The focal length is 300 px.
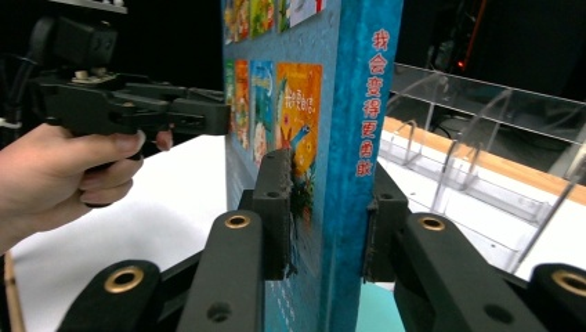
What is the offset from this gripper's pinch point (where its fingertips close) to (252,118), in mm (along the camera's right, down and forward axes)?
(-32, -34, 61)

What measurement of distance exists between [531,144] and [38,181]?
2053 millimetres

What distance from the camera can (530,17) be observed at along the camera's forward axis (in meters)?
1.39

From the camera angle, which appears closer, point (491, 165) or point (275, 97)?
point (275, 97)

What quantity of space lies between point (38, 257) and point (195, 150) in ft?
0.78

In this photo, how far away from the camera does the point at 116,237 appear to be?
1.122 feet

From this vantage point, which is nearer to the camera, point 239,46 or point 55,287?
point 239,46

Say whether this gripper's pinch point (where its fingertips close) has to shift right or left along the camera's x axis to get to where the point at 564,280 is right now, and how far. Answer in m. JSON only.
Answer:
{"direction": "right", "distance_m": 0.045}

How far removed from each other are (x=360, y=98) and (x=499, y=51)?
6.441 feet

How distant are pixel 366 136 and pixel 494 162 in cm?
46.0

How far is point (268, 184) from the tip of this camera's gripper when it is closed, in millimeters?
35

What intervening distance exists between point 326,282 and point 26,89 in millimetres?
233

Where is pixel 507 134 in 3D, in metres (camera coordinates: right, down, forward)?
(1.236, -0.177, 1.711)

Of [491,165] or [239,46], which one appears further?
[491,165]

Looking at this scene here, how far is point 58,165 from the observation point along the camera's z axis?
0.20 metres

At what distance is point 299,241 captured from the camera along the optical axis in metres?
0.10

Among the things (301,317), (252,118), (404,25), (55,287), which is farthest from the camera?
(404,25)

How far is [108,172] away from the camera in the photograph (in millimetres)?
234

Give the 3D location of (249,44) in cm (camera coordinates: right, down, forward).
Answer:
(-2.4, -6.8, 16.9)

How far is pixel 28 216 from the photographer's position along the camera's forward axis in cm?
22.1

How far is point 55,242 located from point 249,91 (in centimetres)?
32.3

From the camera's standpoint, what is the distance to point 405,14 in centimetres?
138.0

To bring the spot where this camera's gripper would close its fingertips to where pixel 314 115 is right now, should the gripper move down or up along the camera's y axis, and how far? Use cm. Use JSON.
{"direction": "up", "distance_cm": 2.0}

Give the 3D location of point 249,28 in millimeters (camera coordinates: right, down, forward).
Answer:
(-24, -77, 167)

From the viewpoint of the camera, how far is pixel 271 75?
4.79 inches

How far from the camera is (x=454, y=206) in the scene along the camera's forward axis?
0.35 m

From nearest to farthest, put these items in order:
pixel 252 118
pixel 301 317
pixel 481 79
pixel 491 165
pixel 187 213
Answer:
1. pixel 301 317
2. pixel 252 118
3. pixel 187 213
4. pixel 491 165
5. pixel 481 79
